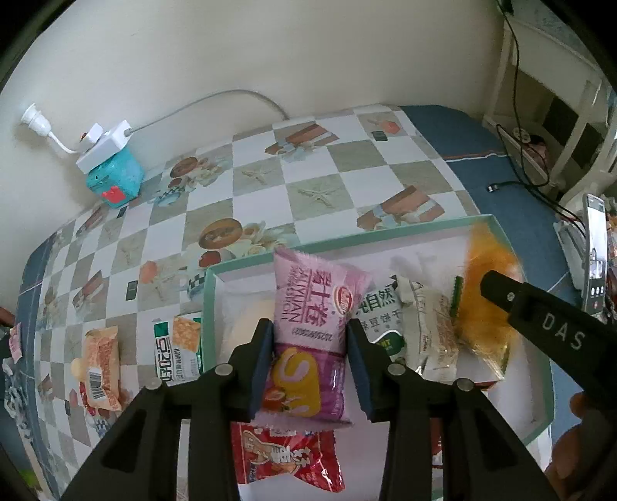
Give me the range from the camera to the green-and-white packet at 380,320. Report lengths in m. No need to be exact. Answer in JSON.
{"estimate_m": 0.16}
In this picture, how far from the camera is the pink snack packet at 312,328 (m)? No need to be exact. Answer in JSON.
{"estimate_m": 0.11}
Length of the straight line joining the checkered tablecloth at 270,185 and the spot at pixel 504,264 (m)? No need to be exact. Answer in JSON.
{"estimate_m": 0.26}
If I'm looking through this camera, how far away is the shallow green-rimmed box at 246,264 (m)? No need to be exact. Answer in JSON.
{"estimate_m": 0.20}
